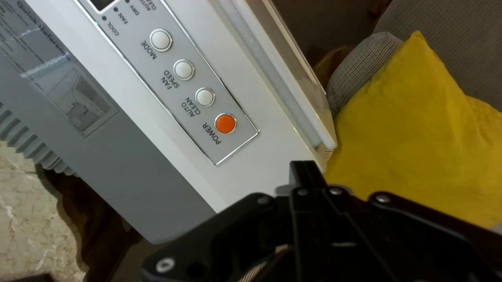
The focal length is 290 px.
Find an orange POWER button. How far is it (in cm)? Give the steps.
Position in the image: (225, 120)
Edge pixels: (215, 123), (235, 123)
Apparent size = 235 - 215 = 20 px
Real size ≈ 1.6 cm
Distance = focal length * real size / apparent size = 290 * 1.6 / 20 = 23.2 cm
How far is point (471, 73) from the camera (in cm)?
65.0
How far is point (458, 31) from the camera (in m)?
0.617
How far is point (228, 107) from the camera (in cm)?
23.0
